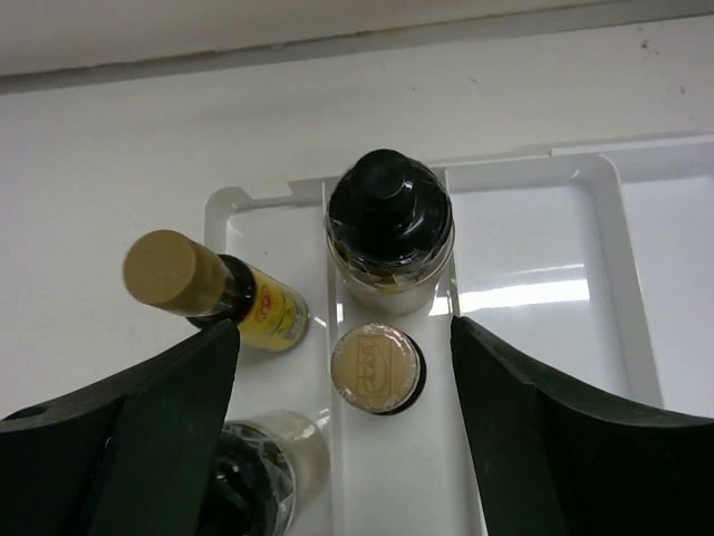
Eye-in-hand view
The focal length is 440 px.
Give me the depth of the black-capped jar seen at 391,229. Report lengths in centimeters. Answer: Approximately 18.1 cm.
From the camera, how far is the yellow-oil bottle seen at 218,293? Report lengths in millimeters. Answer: Looks like 171 mm.
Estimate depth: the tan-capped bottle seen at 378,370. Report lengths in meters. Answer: The camera is 0.137 m from the tan-capped bottle seen at 378,370.
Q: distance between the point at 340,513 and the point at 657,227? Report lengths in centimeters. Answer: About 27.6 cm.
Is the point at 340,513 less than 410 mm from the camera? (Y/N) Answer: Y
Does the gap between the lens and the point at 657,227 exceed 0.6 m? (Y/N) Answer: N
